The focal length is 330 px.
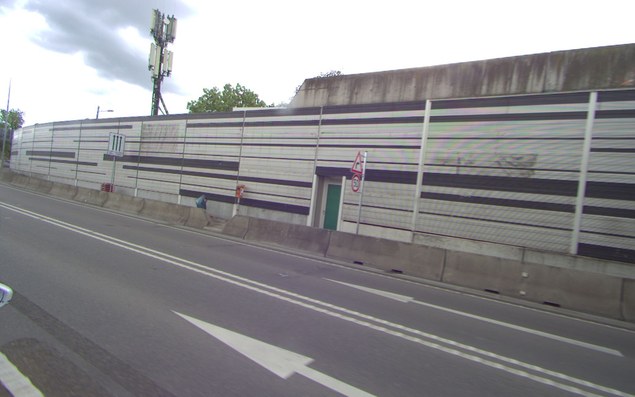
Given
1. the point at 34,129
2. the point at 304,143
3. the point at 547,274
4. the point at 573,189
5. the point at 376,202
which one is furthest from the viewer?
the point at 34,129

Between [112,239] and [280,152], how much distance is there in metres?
6.79

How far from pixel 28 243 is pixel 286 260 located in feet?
18.3

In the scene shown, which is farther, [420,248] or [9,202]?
[9,202]

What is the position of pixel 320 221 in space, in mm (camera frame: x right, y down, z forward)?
(84, 537, 12881)

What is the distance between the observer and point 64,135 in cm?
2400

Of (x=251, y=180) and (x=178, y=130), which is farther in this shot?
(x=178, y=130)

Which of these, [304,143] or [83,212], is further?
[83,212]

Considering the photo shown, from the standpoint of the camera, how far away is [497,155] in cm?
927

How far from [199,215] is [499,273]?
1117 cm

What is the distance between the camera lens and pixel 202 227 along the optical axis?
1339 cm

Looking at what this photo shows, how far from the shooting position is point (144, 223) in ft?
43.4

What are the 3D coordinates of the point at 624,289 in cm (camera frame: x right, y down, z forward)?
(634, 165, 677)

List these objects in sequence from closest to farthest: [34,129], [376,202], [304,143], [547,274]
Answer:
[547,274] → [376,202] → [304,143] → [34,129]

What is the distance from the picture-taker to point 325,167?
12127 millimetres

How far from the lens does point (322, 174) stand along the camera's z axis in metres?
12.2

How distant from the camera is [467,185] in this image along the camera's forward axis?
9634 millimetres

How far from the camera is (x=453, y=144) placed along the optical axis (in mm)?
9883

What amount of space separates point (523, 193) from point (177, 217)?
13.1 metres

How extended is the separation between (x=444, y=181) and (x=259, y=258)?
592cm

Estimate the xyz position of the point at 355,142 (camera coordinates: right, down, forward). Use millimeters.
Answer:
(1281, -2210, 11566)

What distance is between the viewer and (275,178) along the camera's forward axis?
1336 centimetres

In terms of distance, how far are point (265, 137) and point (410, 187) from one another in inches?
256
